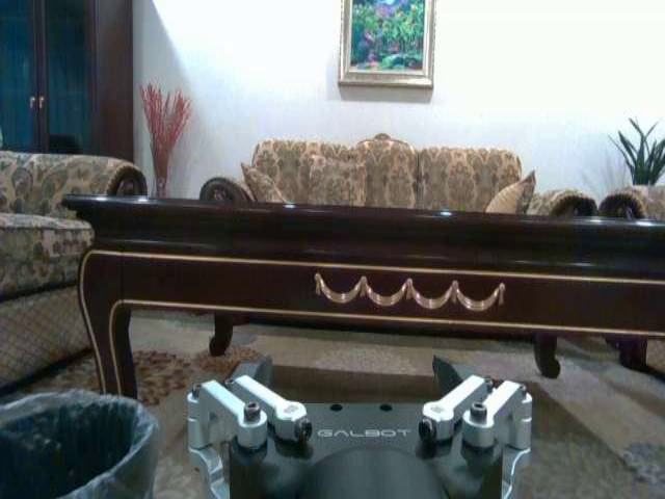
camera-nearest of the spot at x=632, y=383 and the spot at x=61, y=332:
the spot at x=61, y=332
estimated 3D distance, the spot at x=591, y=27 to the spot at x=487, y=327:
2.80 metres
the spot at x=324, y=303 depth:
0.81 metres
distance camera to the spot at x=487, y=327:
0.79 metres
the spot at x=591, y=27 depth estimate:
2.59 metres
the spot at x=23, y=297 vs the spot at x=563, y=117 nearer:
the spot at x=23, y=297
